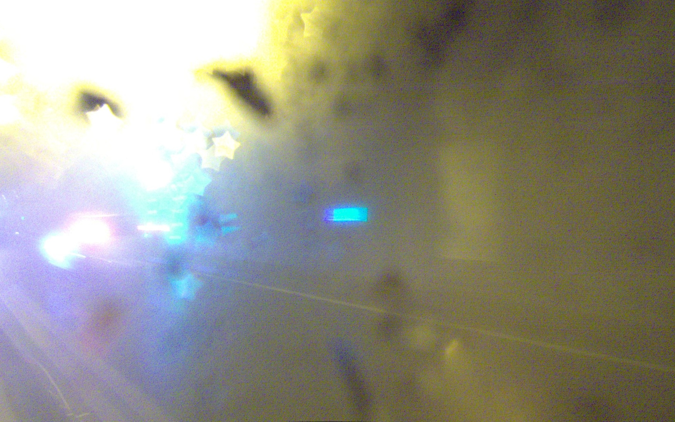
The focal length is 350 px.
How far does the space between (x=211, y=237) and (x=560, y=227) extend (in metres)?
9.57

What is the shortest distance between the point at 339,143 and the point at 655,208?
18.3ft

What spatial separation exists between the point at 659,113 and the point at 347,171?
5186mm

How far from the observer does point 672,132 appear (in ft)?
14.8

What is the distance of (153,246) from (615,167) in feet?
25.3

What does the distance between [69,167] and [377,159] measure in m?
22.4

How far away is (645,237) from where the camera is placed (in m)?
4.61

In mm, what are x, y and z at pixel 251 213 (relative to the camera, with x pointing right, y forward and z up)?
(-2406, 10438, -98)

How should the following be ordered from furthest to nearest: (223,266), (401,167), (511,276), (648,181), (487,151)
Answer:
(223,266), (401,167), (487,151), (511,276), (648,181)

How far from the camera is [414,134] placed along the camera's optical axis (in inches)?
269

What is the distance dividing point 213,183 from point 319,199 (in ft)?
15.9

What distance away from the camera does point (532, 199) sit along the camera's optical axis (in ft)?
18.2

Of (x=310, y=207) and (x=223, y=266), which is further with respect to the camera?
(x=223, y=266)

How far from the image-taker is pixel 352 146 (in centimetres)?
784

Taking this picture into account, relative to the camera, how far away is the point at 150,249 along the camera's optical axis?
6.78 metres

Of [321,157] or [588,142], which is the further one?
[321,157]

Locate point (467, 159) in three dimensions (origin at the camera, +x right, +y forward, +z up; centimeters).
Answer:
(241, 622, 88)

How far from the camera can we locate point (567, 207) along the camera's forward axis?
206 inches

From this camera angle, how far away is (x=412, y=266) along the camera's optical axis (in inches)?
267

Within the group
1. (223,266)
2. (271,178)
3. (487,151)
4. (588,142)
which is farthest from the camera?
(223,266)

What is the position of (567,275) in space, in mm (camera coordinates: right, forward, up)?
(3421, 5110, -936)

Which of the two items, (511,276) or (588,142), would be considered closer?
(588,142)

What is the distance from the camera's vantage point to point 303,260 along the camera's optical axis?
28.3 feet
